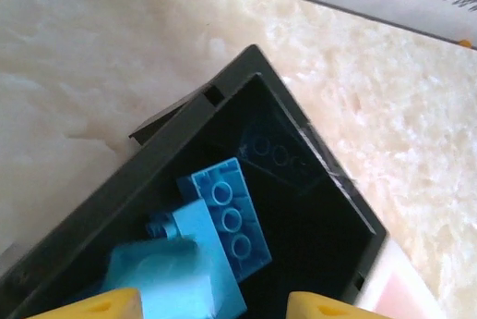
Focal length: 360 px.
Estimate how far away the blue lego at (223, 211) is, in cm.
19.1
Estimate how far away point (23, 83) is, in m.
0.176
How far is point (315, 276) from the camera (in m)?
0.188
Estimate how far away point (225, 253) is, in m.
0.181
